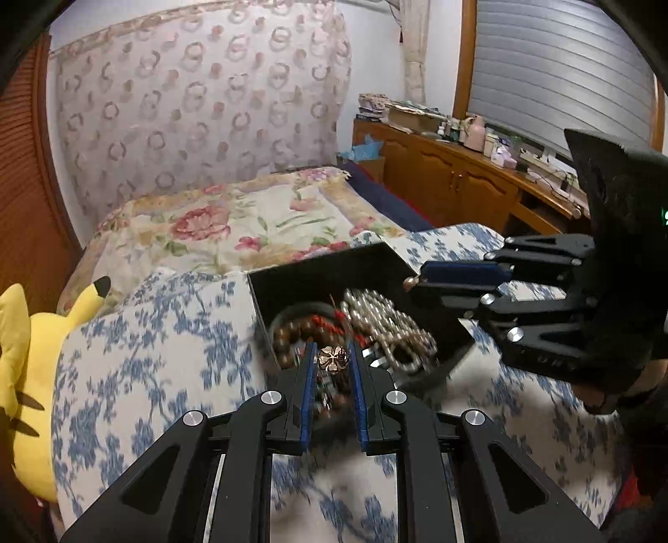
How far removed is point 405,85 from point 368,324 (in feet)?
7.526

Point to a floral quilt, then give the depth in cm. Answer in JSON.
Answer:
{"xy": [251, 222], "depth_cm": 92.5}

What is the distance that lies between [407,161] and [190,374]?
1.786 metres

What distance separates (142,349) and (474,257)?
0.423 m

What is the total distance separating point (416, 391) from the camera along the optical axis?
0.164m

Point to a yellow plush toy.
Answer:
(25, 364)

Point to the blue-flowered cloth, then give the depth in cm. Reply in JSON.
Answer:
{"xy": [146, 355], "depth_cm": 18.9}

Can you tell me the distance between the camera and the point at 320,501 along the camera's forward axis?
0.405 feet

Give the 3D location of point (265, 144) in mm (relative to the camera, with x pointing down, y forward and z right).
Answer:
(-1084, 1737, -529)

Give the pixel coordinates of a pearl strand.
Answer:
(384,318)

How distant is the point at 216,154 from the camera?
1.602 meters

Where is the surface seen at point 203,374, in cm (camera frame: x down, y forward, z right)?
(7.6, 18.5, -10.8)

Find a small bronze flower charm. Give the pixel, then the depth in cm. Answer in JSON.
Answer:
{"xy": [333, 358], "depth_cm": 12.8}

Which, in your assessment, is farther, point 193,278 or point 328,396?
point 193,278

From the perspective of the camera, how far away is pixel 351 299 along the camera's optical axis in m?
0.236

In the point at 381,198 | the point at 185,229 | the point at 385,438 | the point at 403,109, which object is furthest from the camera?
the point at 403,109

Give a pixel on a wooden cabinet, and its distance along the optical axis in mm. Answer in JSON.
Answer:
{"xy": [459, 184], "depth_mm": 1279}

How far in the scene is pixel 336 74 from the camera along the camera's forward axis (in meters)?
1.532

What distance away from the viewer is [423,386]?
0.533 feet

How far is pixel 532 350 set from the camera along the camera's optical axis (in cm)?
8.2

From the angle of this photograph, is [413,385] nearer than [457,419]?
No

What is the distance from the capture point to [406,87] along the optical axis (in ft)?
5.316

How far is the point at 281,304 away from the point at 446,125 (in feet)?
6.243
